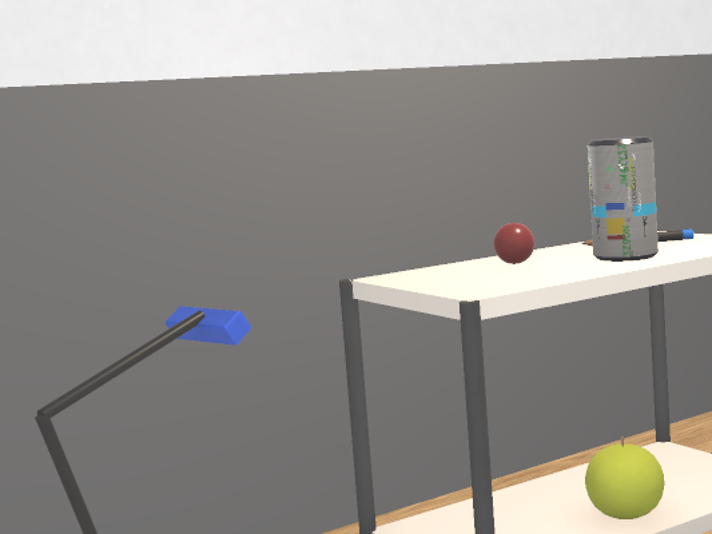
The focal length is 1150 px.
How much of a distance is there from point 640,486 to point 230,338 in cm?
42.7

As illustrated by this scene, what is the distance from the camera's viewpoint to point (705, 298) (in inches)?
71.53

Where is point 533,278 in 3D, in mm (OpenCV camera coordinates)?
(168, 11, 1077)

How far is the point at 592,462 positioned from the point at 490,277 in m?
0.22

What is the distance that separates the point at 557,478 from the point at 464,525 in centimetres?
16.7

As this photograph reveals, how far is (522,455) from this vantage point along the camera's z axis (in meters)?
1.63

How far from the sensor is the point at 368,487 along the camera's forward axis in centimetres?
118.3

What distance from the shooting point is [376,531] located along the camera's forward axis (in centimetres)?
118.8

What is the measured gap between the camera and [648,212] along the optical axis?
113.2cm

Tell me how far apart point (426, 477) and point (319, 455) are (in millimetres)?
173

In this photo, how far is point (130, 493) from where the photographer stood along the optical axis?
1324 millimetres

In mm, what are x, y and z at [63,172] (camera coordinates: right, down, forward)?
(-314, -101, 1256)

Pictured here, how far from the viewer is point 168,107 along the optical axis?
1314mm

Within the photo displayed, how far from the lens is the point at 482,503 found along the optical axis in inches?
39.16

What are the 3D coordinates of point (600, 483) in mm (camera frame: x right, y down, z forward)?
(244, 217, 1136)

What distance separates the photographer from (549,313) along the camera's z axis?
5.383 ft
